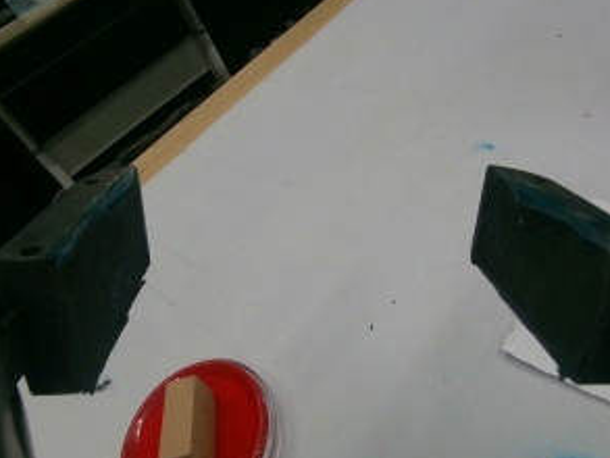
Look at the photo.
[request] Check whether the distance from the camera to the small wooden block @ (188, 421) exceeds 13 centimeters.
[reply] Yes.
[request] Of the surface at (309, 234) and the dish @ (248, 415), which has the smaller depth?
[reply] The dish @ (248, 415).
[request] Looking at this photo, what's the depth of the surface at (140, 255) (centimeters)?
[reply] 10.3 centimeters.
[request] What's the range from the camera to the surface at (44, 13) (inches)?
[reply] 40.8 inches.
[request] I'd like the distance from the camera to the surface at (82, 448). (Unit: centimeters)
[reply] 24.3 centimeters.
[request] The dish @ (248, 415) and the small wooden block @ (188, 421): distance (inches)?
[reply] 1.2 inches.
